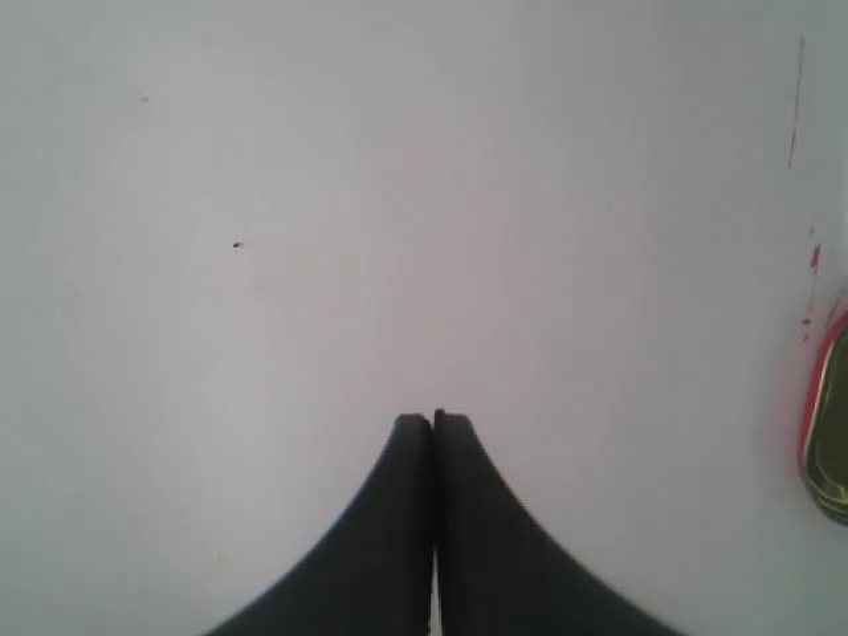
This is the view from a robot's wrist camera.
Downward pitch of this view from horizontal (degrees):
76
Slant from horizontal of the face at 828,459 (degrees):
3
